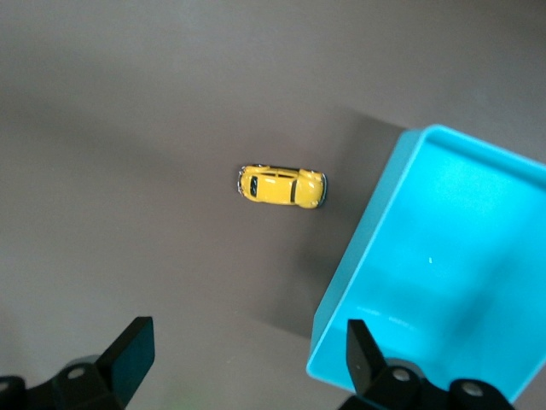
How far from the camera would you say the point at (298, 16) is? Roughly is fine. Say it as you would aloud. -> Thirty-eight centimetres
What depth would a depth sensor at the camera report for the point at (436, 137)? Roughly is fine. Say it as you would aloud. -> Thirty-seven centimetres
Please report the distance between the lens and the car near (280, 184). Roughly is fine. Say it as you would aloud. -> Forty-one centimetres
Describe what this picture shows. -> A small yellow toy car sits on a grey surface next to an empty bright blue bin, with two black gripper fingers at the bottom edge.
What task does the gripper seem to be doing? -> It seems to be getting ready to pick up the toy car, perhaps to put it in the blue bin.
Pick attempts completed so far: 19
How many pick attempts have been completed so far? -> 19 pick attempts.
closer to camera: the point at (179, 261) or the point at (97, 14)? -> The point at (97, 14)
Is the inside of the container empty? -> Yes, the container has nothing in it.
